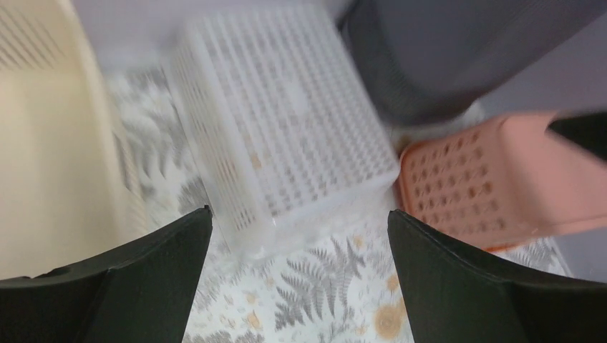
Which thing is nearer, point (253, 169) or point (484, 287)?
point (484, 287)

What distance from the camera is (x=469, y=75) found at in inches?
16.29

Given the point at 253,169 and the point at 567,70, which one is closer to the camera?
the point at 253,169

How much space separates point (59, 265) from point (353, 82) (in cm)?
41.1

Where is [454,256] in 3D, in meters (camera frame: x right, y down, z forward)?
(0.043, 0.023, 0.088)

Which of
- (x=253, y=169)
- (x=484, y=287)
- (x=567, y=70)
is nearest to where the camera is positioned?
(x=484, y=287)

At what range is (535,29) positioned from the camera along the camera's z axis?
343 mm

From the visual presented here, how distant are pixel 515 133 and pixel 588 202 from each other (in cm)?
11.9

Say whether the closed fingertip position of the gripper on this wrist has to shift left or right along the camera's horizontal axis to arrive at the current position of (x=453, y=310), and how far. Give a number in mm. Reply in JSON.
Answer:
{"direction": "right", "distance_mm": 44}

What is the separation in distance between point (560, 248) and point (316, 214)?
54.4cm

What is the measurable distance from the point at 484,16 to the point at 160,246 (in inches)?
15.41

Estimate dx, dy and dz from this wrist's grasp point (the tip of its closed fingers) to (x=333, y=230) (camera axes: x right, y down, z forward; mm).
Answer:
(43, 63, 302)

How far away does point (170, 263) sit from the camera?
104mm

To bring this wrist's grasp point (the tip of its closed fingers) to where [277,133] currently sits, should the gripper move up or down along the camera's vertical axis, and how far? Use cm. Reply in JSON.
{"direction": "up", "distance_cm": 6.6}

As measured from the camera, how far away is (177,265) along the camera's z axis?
10.9cm

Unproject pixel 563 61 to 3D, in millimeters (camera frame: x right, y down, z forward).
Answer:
(442, -193, 519)

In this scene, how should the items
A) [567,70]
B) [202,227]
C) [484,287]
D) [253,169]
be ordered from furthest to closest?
[567,70]
[253,169]
[202,227]
[484,287]

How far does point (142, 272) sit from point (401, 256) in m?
0.10

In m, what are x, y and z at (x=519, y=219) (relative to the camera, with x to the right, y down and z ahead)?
(0.270, 0.057, 0.384)

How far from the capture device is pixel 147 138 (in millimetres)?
408

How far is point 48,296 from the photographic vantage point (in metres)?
0.05

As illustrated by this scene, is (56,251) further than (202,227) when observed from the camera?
Yes

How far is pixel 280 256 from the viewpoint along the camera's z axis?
420 millimetres

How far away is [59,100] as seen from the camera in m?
0.39

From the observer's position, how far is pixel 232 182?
354 millimetres

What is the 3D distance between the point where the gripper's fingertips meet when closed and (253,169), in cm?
19.4

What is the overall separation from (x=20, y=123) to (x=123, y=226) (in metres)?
0.29
